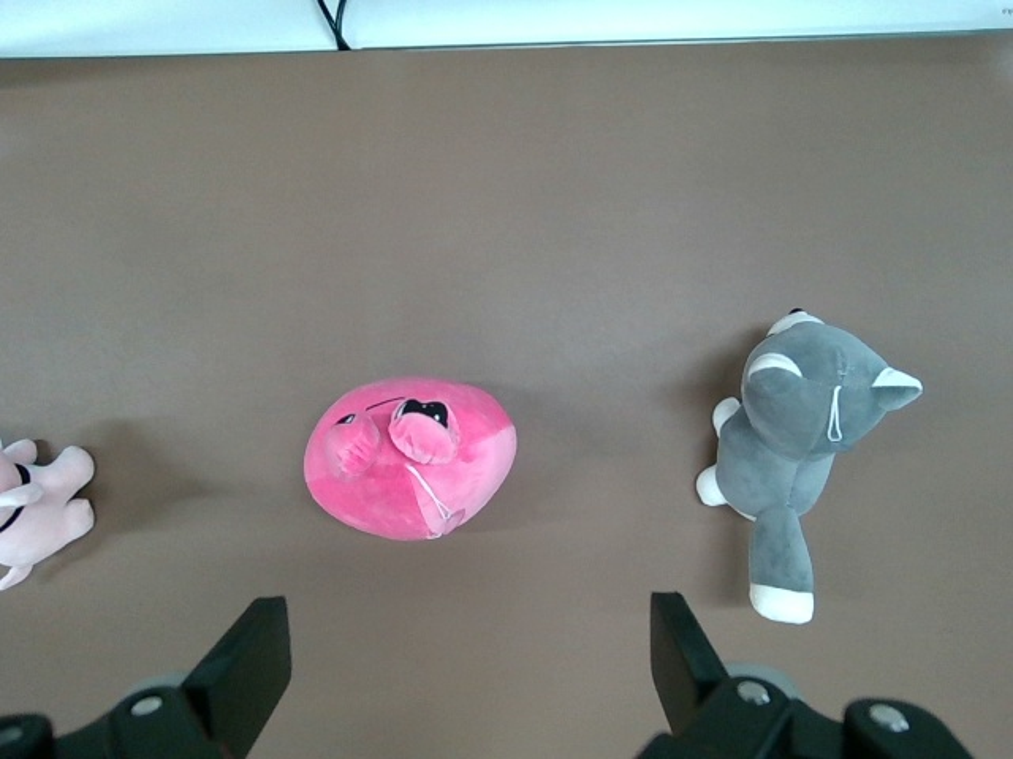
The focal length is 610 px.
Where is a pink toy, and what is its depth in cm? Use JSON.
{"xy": [409, 454], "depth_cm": 46.2}
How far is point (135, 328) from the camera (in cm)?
63.6
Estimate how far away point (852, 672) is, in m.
0.627
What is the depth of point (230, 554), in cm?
63.2
